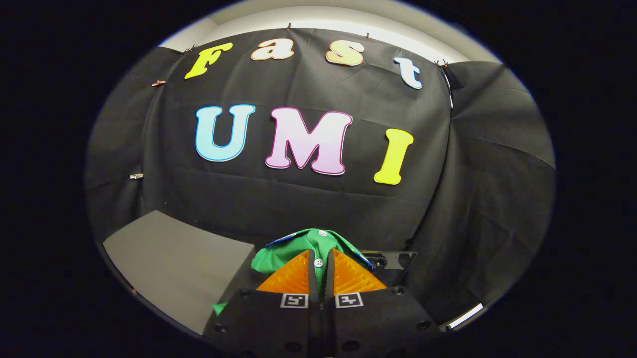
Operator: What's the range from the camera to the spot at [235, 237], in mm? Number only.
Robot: 749
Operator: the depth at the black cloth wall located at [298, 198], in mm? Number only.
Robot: 734
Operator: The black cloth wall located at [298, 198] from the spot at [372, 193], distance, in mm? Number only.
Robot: 348
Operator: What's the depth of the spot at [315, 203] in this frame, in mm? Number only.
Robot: 745
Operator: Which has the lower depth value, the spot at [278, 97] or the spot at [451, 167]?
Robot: spot at [278, 97]
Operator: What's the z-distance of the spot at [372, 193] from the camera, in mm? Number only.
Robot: 754
